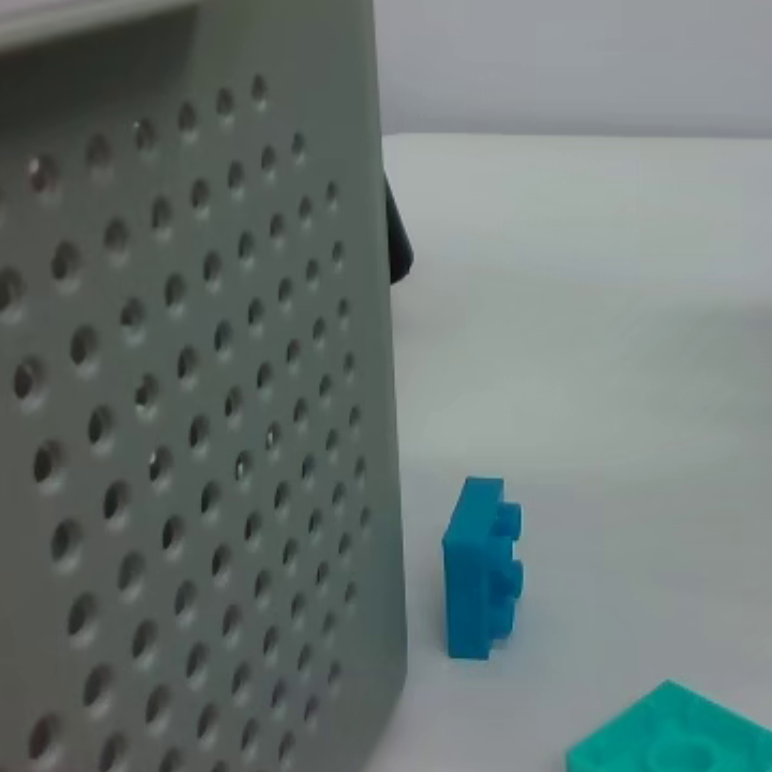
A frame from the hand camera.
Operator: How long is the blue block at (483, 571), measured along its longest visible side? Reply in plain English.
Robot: In real life, the blue block at (483, 571) is about 43 millimeters long.
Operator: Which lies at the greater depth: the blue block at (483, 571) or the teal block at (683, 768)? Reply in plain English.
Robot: Comparing how far the blue block at (483, 571) and the teal block at (683, 768) are from the camera, the farther is the blue block.
